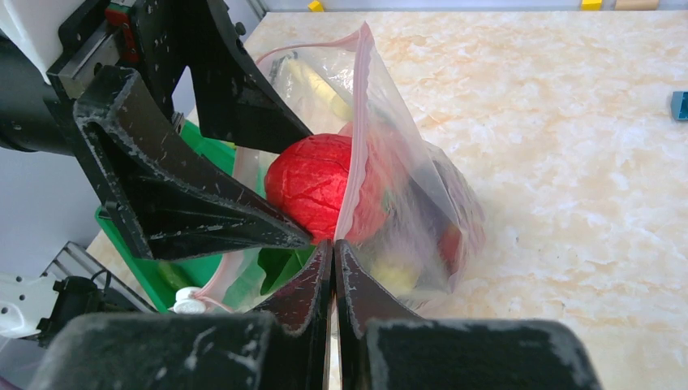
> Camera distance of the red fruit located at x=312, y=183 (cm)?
roughly 17.6 cm
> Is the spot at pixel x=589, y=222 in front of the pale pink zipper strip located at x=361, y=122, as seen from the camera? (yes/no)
no
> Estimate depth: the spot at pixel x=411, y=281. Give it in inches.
roughly 8.7 in
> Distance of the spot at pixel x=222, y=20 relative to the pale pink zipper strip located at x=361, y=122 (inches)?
roughly 3.3 in
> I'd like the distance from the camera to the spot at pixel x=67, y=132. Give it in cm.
roughly 12.0 cm
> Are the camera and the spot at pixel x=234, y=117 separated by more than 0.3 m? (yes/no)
no
